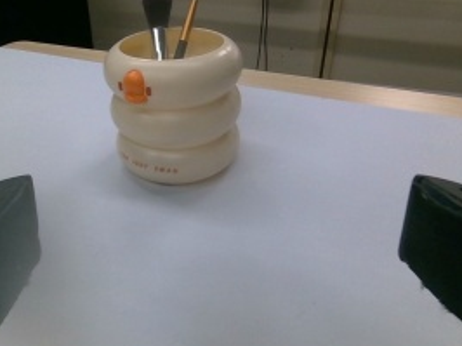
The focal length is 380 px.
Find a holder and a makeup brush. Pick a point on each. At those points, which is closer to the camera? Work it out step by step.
Holder: at (172, 117), depth ≈ 25.9 cm
Makeup brush: at (155, 16), depth ≈ 29.4 cm
Compare the depths: 25.9 < 29.4
Closer to the camera: holder
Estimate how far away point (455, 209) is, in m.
0.074
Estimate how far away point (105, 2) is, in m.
1.724
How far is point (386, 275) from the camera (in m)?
0.216
